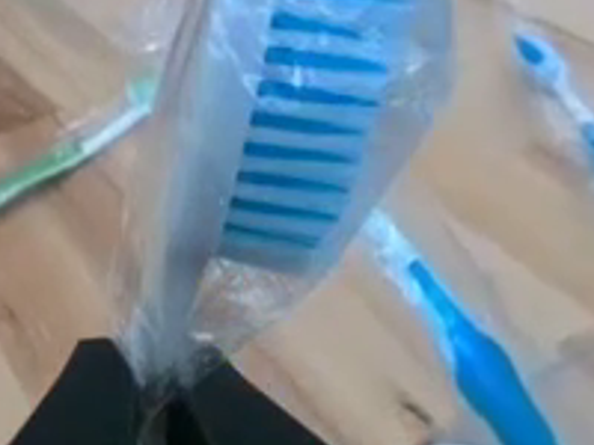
From this vantage point, how far off is point (x=25, y=132) in millimetres? Digits only.
443
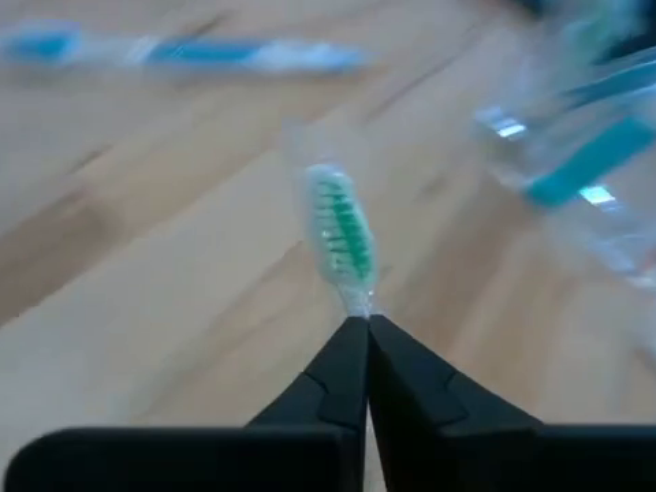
From this vantage point, how far off is point (x=304, y=174) in millimetres? Digits only.
222
